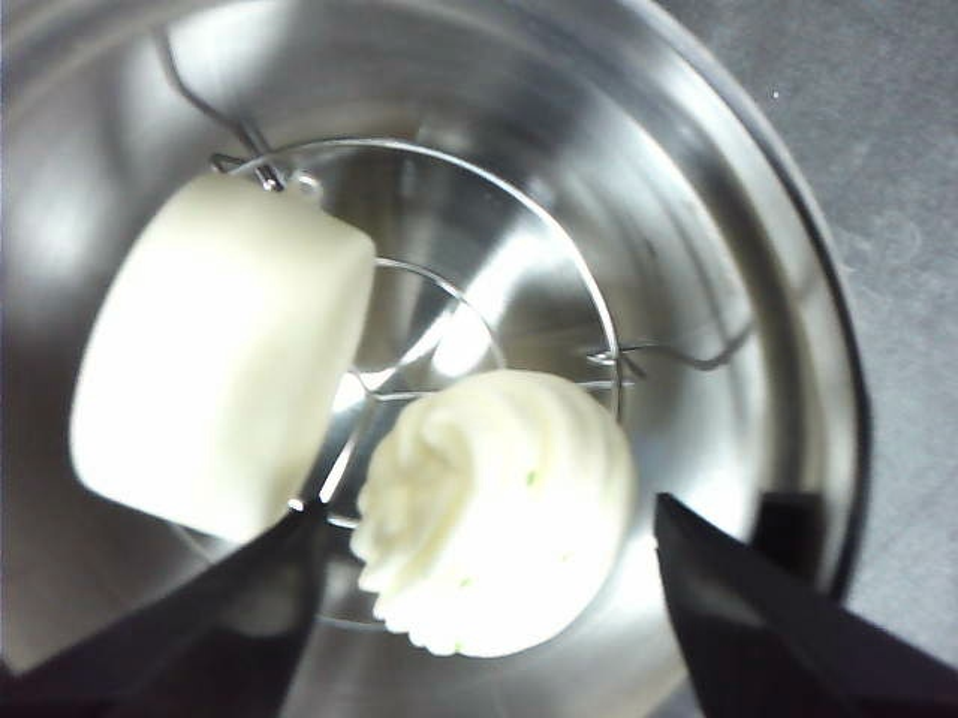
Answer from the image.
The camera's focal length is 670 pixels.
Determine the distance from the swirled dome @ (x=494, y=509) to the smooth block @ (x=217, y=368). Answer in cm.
5.0 centimeters
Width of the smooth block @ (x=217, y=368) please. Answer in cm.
Just about 3.9 centimeters.
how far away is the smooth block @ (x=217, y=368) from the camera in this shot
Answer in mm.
About 102 millimeters.
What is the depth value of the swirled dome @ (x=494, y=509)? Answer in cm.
It's about 11.5 centimeters away.
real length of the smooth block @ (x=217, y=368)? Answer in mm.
It comes to about 56 millimeters.
